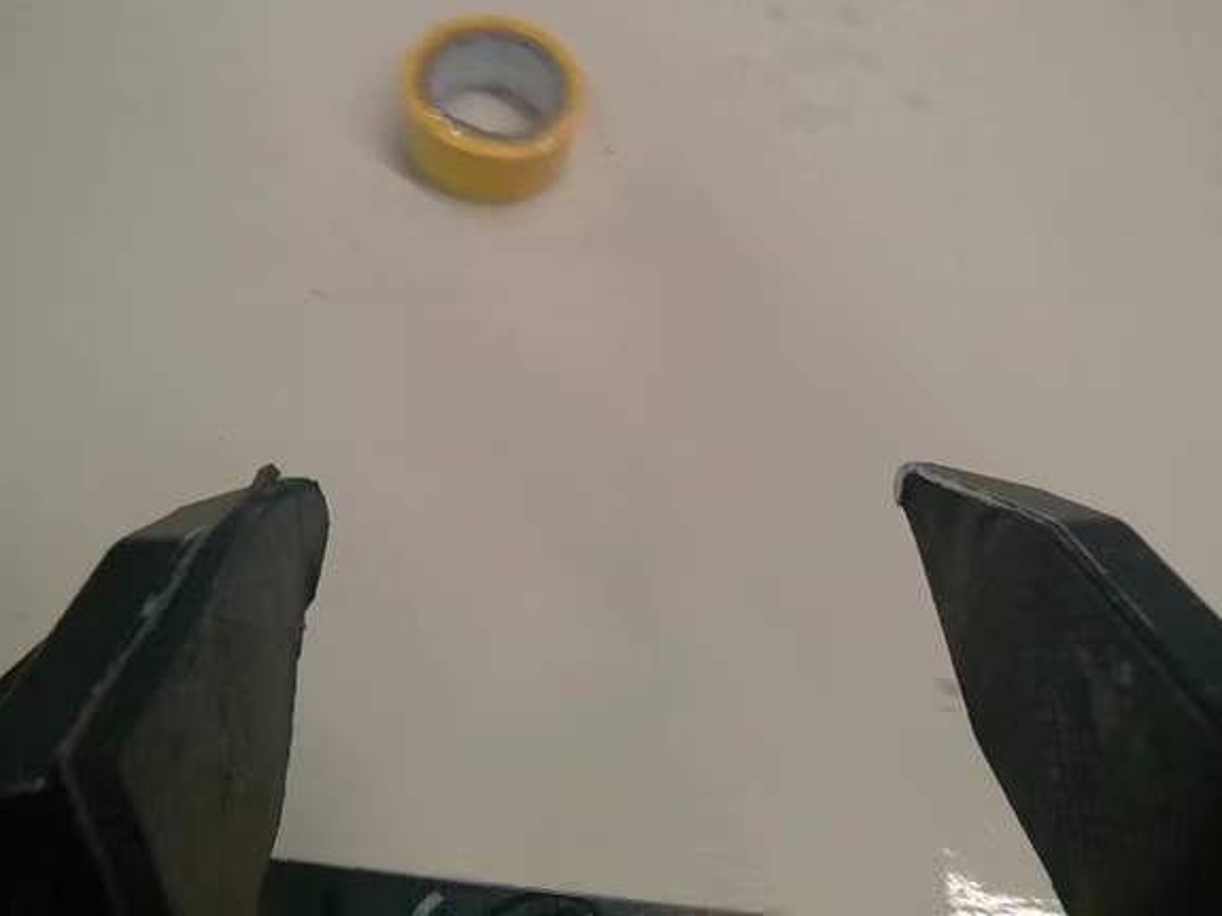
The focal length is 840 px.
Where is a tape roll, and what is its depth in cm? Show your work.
Pixel: (504, 60)
Opposite edges: (491, 15), (491, 200)
Span in the image = 200 − 15 = 185 px
Physical span ≈ 5.0 cm
Distance = focal length × physical span ÷ span in the image = 840 × 5.0 ÷ 185 = 22.7 cm
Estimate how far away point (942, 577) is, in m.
0.092
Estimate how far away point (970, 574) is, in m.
0.085
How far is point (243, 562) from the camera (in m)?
0.074
